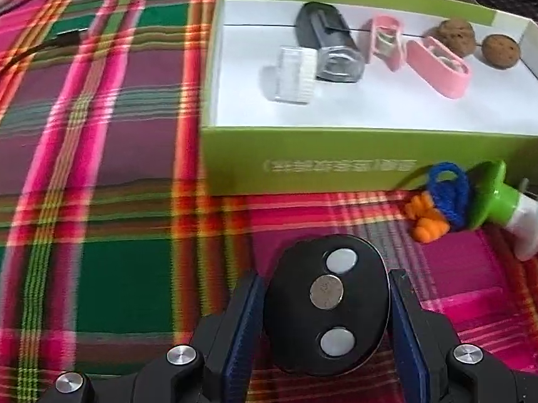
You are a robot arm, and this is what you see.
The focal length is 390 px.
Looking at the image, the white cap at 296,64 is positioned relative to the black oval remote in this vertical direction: up.
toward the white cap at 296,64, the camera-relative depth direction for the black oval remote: farther
